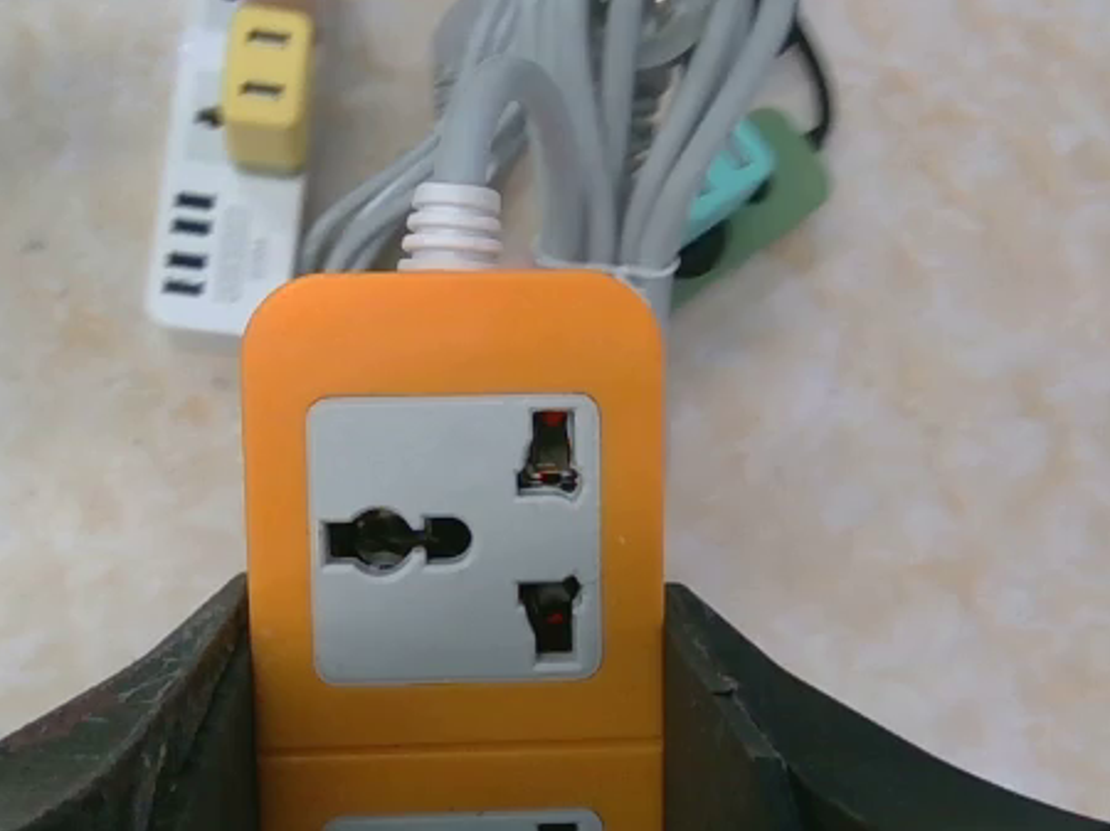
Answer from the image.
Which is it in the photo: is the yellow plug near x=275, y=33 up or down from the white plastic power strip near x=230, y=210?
Up.

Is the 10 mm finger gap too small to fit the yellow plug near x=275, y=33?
Yes.

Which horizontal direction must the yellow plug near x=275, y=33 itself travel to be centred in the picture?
Right.

